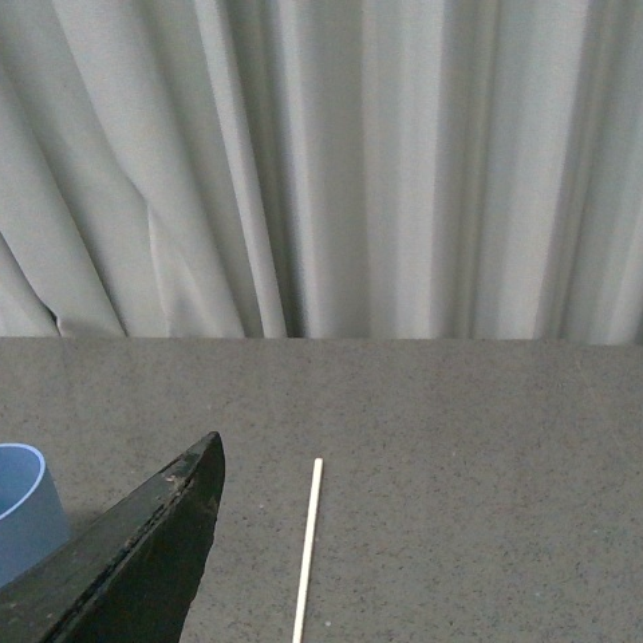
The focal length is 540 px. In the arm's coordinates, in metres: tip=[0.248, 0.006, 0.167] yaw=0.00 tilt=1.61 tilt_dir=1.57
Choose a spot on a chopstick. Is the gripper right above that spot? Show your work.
Chopstick: pixel (307, 549)
Where the gripper would land: below the image
Offset right in the image ≈ -0.079 m
Offset up in the image ≈ 0.203 m
Image right, in the arm's axes = (cos(yaw), sin(yaw)) = (cos(0.00), sin(0.00)) = (1.000, 0.000)
Image up, in the arm's axes = (-sin(yaw), cos(yaw)) = (0.000, 1.000)
Move = offset right × image right + offset up × image up = -0.079 × (1.000, 0.000) + 0.203 × (0.000, 1.000) = (-0.079, 0.203) m
New position = tip + move = (0.248, 0.006) + (-0.079, 0.203) = (0.169, 0.209) m
Distance to move = √((-0.079)² + 0.203²) = 0.218 m
Lined up (within 0.02 m)? 0.218 ≥ 0.02, so no
